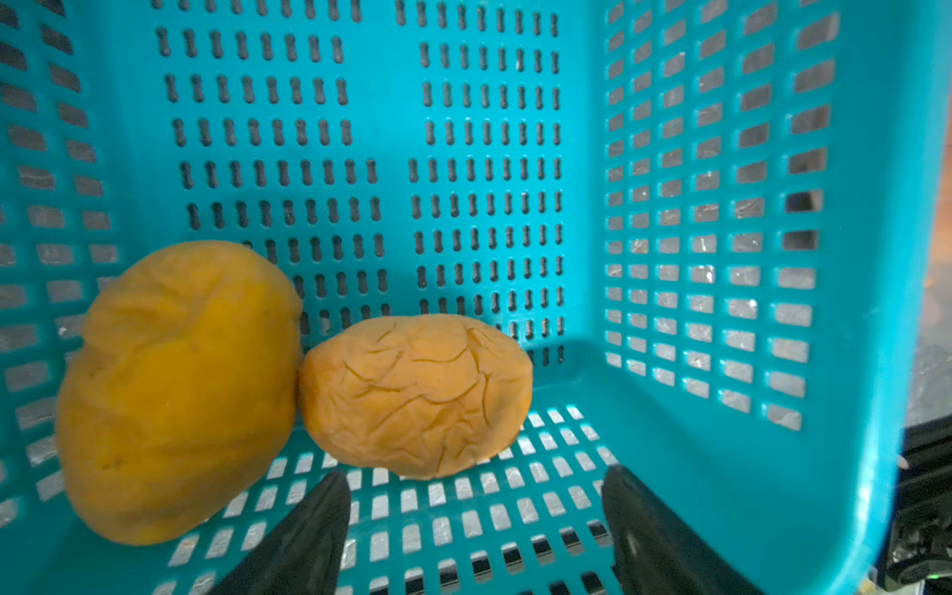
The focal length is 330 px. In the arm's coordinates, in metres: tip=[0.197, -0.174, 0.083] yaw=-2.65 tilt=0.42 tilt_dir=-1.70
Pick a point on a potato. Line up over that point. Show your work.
Potato: at (414, 397)
Spot straight below the gripper: (457, 444)
Error right in the image: about -0.015 m
Error up in the image: about 0.017 m
Image right, in the arm's axes = (cos(yaw), sin(yaw)) = (cos(-2.65), sin(-2.65)) = (-0.882, -0.472)
Image up, in the arm's axes = (-sin(yaw), cos(yaw)) = (0.472, -0.882)
Move = error right * image right + error up * image up = -0.015 * (-0.882, -0.472) + 0.017 * (0.472, -0.882) = (0.021, -0.008) m
Target = tip + move = (0.197, -0.174) + (0.021, -0.008) = (0.218, -0.182) m
Length of the move = sqrt(0.021^2 + (-0.008)^2) = 0.022 m
Already lined up (within 0.02 m)? 0.022 >= 0.02, so no
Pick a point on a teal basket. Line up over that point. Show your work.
Teal basket: at (646, 182)
Spot straight below the gripper: (457, 444)
Error right in the image: about 0.087 m
Error up in the image: about 0.091 m
Image right, in the arm's axes = (cos(yaw), sin(yaw)) = (cos(-2.65), sin(-2.65)) = (-0.882, -0.472)
Image up, in the arm's axes = (-sin(yaw), cos(yaw)) = (0.472, -0.882)
Move = error right * image right + error up * image up = 0.087 * (-0.882, -0.472) + 0.091 * (0.472, -0.882) = (-0.034, -0.121) m
Target = tip + move = (0.197, -0.174) + (-0.034, -0.121) = (0.163, -0.295) m
Length of the move = sqrt((-0.034)^2 + (-0.121)^2) = 0.126 m
Already lined up (within 0.02 m)? 0.126 >= 0.02, so no
